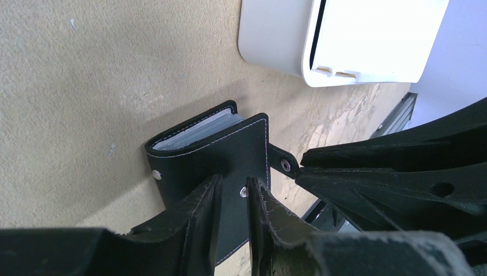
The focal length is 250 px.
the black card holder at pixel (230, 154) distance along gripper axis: 1.3 centimeters
